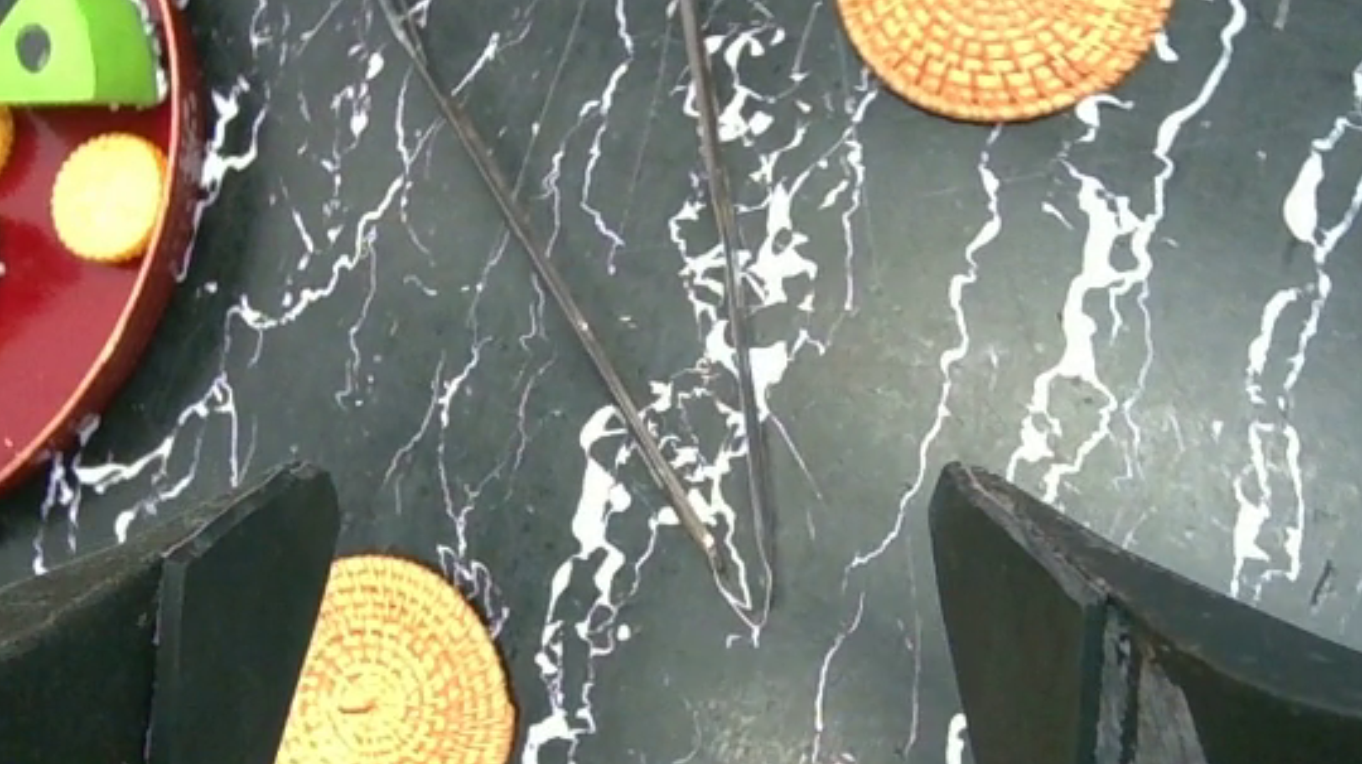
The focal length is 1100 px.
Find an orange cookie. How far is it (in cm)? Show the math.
Position in the image: (112, 177)
Edge pixels: (98, 261), (116, 134)
Span in the image = sqrt((116 - 98)^2 + (261 - 134)^2) = 128 px
Actual span ≈ 4.8 cm
Distance = focal length * actual span / span in the image = 1100 * 4.8 / 128 = 41.2 cm
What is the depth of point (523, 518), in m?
0.366
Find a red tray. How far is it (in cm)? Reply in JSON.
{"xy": [69, 316], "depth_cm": 41.0}
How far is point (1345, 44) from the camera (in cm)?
33.1
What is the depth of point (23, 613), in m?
0.092
